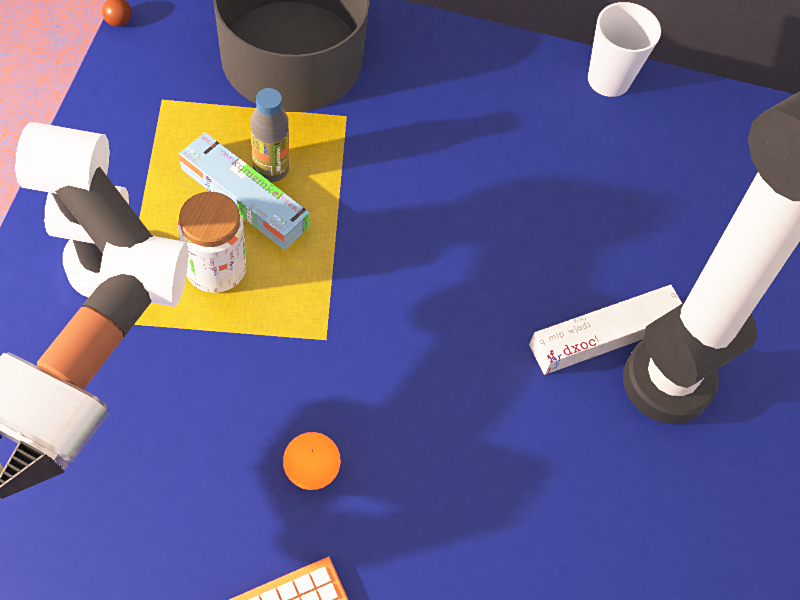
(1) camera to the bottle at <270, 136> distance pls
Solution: Estimated at 1.36 m.
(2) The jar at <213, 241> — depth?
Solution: Looks like 1.26 m.
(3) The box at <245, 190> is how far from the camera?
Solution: Looks like 1.40 m.
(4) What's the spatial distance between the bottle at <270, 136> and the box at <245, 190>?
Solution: I get 0.08 m.
